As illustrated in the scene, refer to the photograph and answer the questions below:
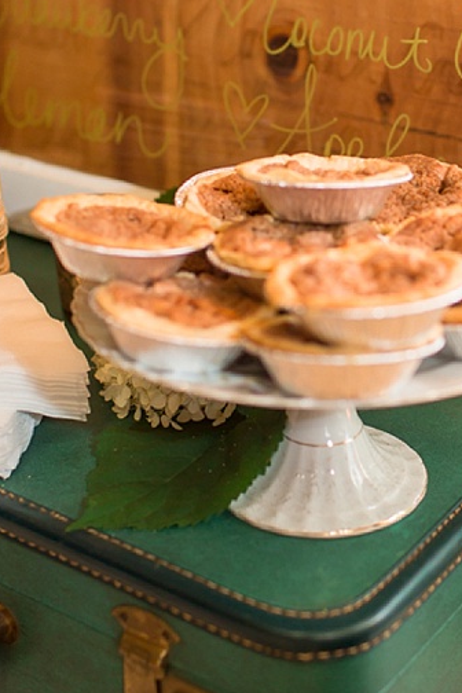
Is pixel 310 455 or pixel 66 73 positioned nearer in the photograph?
pixel 310 455

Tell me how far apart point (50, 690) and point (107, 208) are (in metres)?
0.44

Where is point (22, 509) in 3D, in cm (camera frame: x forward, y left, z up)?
(109, 18, -14)

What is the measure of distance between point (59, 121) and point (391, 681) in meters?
0.93

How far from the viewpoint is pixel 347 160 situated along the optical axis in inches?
40.8

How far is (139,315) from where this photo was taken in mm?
857

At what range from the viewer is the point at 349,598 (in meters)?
0.95

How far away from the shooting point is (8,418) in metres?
1.13

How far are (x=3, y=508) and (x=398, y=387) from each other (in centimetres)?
42

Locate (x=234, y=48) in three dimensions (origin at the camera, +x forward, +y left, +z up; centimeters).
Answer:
(142, 0, 35)

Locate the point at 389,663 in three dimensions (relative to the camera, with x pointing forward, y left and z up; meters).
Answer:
(0.96, -0.12, -0.24)

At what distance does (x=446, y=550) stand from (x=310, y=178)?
1.08 ft

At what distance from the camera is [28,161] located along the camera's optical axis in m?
1.66

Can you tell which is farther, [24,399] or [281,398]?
[24,399]

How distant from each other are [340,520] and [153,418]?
23cm

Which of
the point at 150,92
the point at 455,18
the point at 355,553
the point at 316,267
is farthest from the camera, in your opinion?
the point at 150,92

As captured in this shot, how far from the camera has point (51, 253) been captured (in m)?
1.62

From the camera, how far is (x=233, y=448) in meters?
1.11

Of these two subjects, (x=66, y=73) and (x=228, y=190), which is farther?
(x=66, y=73)

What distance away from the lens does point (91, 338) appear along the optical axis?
0.95 meters

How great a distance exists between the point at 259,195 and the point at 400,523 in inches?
11.8

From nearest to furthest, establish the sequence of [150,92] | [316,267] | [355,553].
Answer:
[316,267] < [355,553] < [150,92]

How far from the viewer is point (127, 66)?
1.53 m
